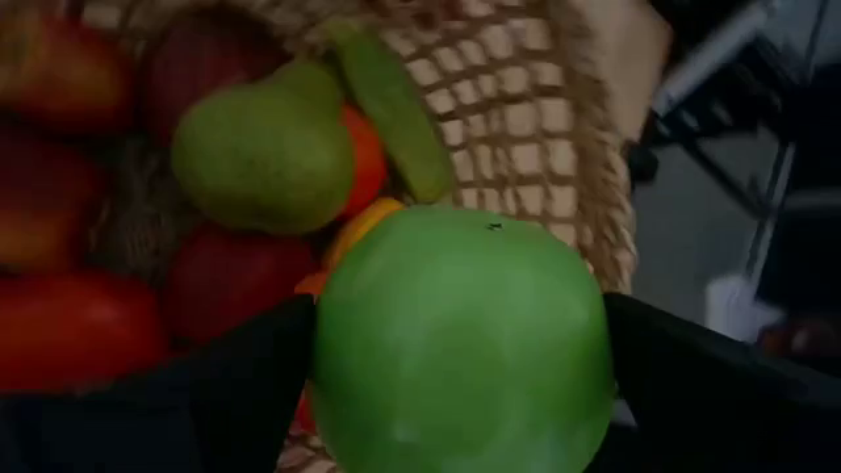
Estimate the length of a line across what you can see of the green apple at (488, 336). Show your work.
True size ≈ 6.5 cm
Opposite edges: (316, 336), (609, 336)
Apparent size = 609 − 316 = 293 px
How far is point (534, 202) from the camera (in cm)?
26.6
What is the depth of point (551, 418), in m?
0.083
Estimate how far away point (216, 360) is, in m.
0.067
